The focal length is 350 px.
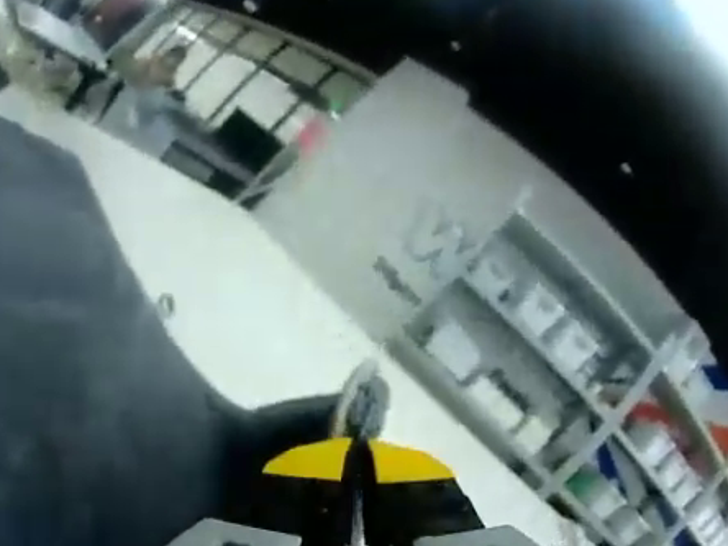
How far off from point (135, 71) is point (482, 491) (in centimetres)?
373.5

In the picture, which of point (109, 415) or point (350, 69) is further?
point (350, 69)

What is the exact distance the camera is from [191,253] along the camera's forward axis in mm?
523

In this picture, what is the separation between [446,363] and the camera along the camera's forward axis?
90.53 inches

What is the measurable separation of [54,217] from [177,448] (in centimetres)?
28.0

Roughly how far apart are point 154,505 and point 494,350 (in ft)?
8.894

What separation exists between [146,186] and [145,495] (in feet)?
2.050

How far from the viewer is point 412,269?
9.210 ft

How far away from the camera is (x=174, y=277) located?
0.412 m

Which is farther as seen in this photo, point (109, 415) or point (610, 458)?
point (610, 458)

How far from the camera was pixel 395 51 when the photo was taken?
307.4cm

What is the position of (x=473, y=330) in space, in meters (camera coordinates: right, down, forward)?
(0.856, 0.446, 2.618)

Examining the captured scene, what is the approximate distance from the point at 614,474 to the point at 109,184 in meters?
3.725

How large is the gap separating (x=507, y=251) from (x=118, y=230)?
8.687ft

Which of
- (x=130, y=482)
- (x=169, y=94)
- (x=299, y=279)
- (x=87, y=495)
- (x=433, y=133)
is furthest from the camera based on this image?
(x=433, y=133)

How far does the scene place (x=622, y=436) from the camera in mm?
1662

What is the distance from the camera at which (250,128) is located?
390.4 centimetres

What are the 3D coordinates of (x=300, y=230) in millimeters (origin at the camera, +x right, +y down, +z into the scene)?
(-549, -374, 3005)

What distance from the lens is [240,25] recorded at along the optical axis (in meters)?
4.046

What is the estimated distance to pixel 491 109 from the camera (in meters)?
2.794

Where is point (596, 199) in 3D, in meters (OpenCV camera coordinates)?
(2.020, -0.648, 2.501)

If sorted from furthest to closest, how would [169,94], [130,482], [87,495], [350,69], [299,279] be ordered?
[350,69], [169,94], [299,279], [130,482], [87,495]

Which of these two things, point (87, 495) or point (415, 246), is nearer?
point (87, 495)
